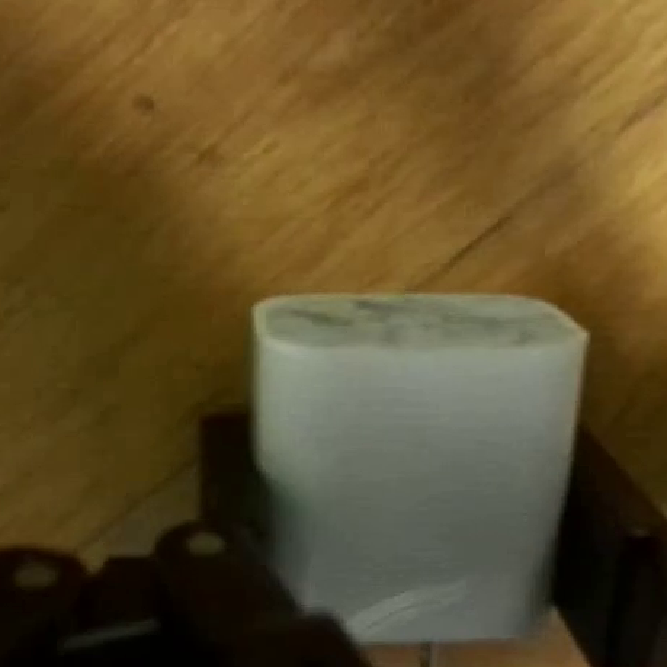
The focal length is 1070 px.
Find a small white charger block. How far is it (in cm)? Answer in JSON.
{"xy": [416, 388], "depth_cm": 13.4}
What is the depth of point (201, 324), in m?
0.15
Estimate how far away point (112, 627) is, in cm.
11.7
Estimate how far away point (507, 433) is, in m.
0.14
